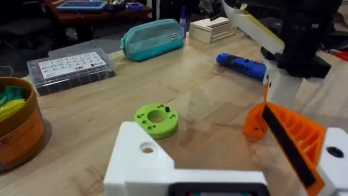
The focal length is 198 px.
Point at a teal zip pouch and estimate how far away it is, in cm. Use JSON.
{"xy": [153, 38], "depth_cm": 64.2}
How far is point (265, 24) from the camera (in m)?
0.808
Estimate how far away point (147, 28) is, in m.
0.614
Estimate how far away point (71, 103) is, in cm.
44.7
